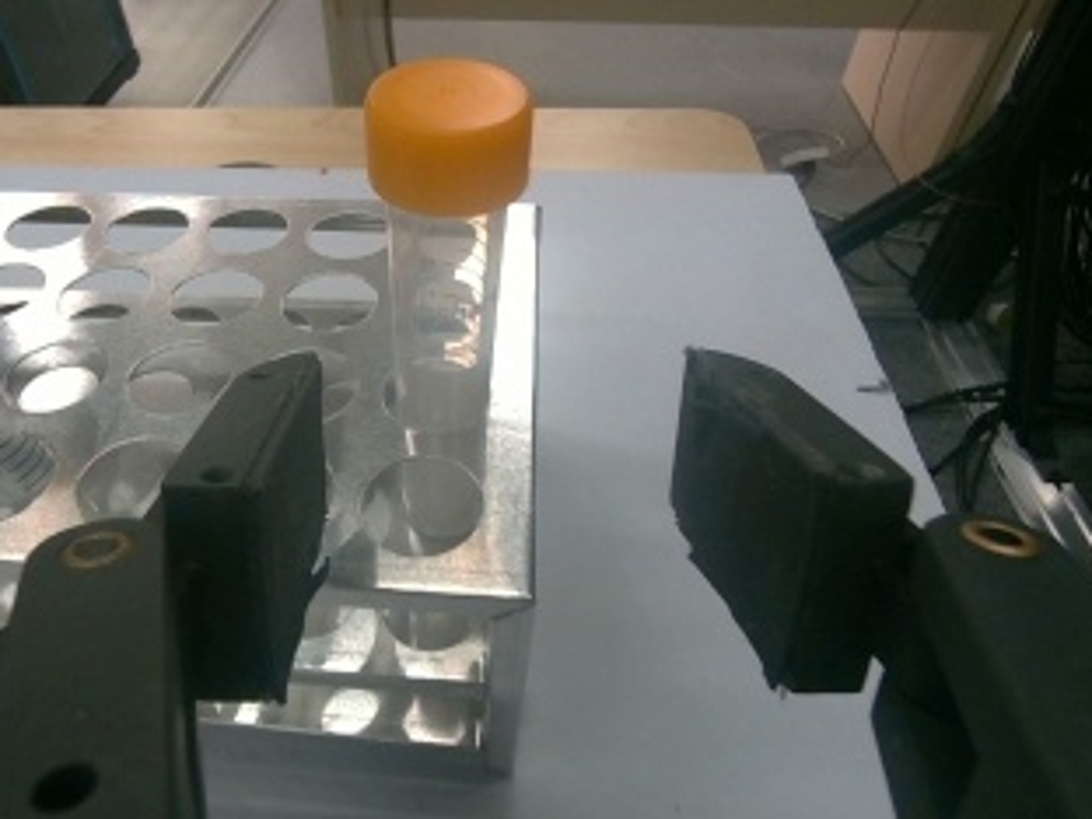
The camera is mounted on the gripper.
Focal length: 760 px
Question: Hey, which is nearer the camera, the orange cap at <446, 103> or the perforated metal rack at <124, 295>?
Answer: the orange cap

